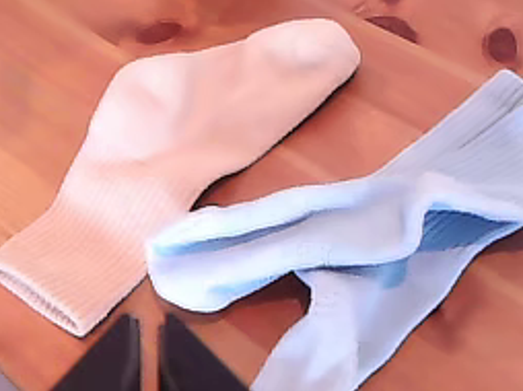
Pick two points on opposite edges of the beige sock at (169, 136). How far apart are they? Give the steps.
Actual span ≈ 20.0 cm
Edge pixels: (12, 291), (285, 23)
Apparent span = √((285 - 12)² + (291 - 23)²) = 383 px
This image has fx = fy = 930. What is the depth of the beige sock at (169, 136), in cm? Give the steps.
Depth = focal length × actual span / apparent span = 930 × 20.0 / 383 = 48.6 cm
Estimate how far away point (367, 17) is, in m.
0.518
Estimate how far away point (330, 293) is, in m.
0.390
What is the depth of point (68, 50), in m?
0.554
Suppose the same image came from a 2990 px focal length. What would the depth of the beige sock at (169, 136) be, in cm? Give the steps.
Depth = focal length × actual span / apparent span = 2990 × 20.0 / 383 = 156.1 cm
